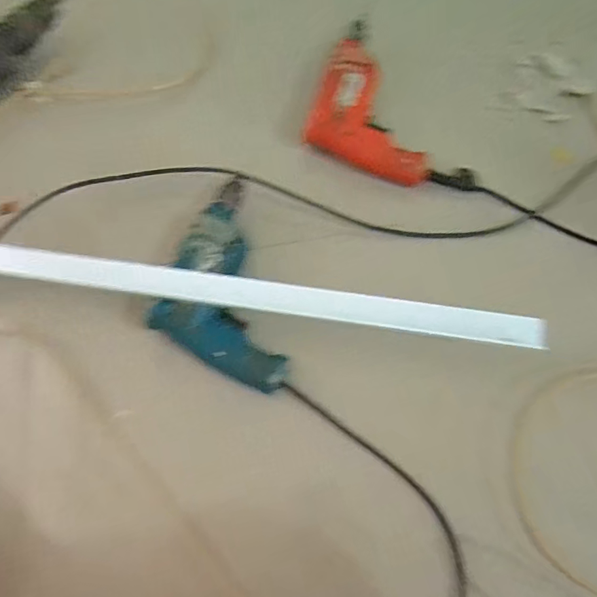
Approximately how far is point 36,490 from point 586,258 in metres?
0.691

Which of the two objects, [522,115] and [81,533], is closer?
[81,533]

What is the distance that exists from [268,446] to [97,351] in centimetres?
21.5

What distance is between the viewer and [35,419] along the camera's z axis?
1.755 feet

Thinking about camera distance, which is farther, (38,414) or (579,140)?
(579,140)

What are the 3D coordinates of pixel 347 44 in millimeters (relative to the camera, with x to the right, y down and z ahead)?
(68, -351, 679)

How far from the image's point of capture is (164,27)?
725 mm

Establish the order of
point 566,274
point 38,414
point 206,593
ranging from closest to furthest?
point 206,593, point 38,414, point 566,274

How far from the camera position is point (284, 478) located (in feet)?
1.696

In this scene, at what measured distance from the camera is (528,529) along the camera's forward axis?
0.497 meters

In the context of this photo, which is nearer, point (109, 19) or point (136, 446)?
point (136, 446)

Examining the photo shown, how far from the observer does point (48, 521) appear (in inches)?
19.88

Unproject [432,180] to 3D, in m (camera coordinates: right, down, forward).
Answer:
(0.175, -0.154, 0.642)

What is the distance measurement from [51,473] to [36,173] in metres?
0.385

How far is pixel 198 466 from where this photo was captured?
0.524m

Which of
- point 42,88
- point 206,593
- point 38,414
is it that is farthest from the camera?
point 42,88

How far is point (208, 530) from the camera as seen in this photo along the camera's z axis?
1.665 feet

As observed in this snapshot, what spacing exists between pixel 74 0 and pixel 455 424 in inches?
31.32

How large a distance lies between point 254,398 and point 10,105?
0.536m

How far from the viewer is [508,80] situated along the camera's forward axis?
0.728 metres

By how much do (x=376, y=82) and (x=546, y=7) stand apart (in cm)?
55.4

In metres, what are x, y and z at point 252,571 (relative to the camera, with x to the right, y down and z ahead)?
(-0.046, 0.272, 0.490)

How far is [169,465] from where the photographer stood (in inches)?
20.76
